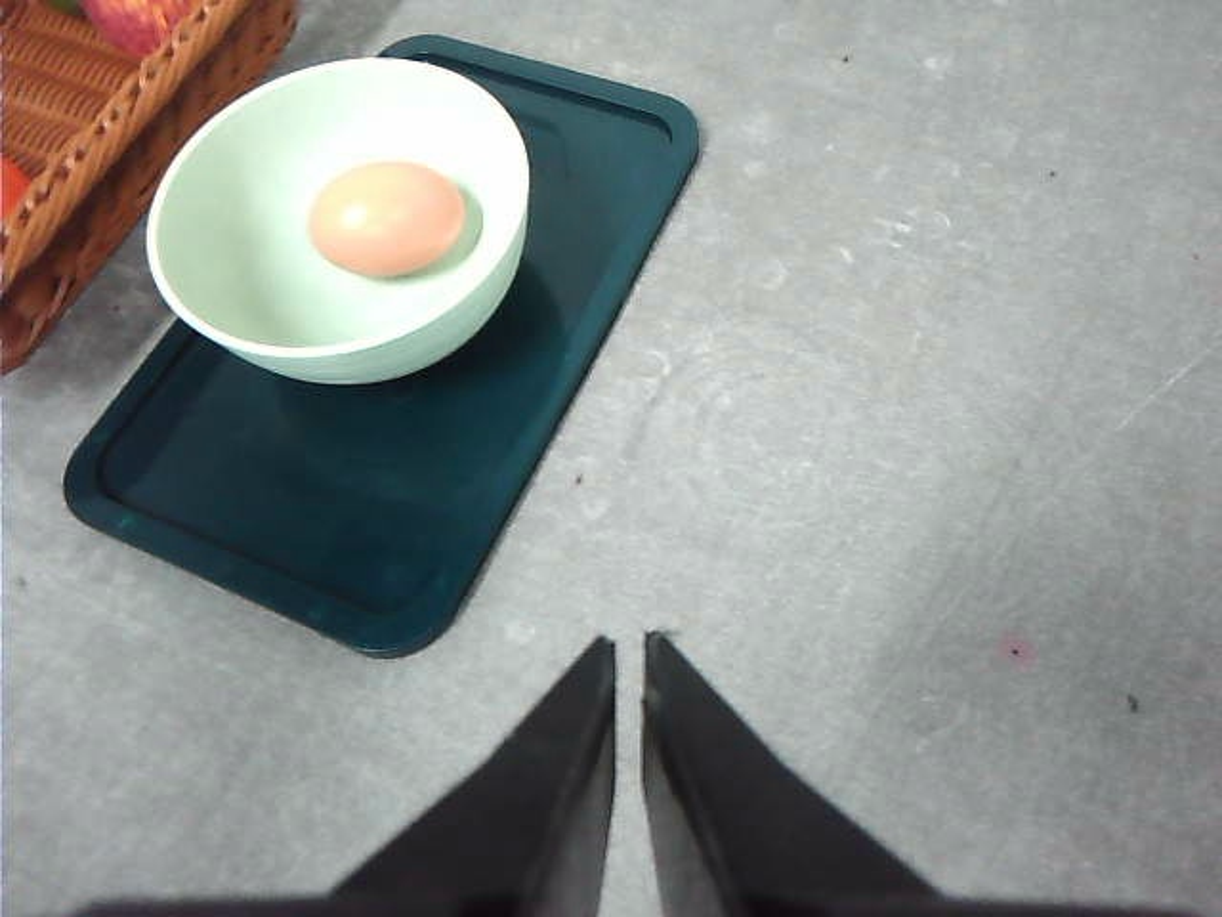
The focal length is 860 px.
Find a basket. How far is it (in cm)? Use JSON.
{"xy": [115, 134], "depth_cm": 31.5}
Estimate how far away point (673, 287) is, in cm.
35.2
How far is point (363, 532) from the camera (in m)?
0.31
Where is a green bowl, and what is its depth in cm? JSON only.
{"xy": [251, 316], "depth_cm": 31.8}
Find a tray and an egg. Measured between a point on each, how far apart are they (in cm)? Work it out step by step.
Tray: at (556, 325), depth ≈ 34.4 cm
Egg: at (386, 218), depth ≈ 32.7 cm
Offset in the image plane ≈ 7.3 cm
Depth offset = 34.4 - 32.7 = 1.7 cm
Straight-line distance = √(offset in the image plane² + depth offset²) = √(7.3² + 1.7²) = 7.5 cm
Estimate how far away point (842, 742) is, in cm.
27.5
